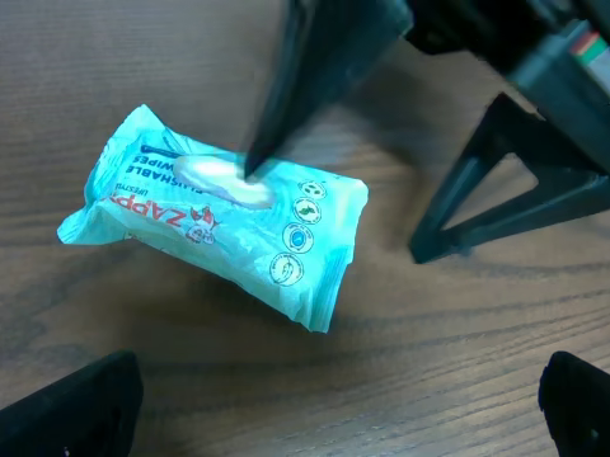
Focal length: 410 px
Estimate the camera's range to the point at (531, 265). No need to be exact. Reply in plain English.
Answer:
About 222 mm from the camera.
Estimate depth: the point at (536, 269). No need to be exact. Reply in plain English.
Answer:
Roughly 221 mm.
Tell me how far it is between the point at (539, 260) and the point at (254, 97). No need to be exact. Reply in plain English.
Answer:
Roughly 189 mm in a straight line.
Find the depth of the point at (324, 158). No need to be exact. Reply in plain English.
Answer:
Looks like 234 mm.
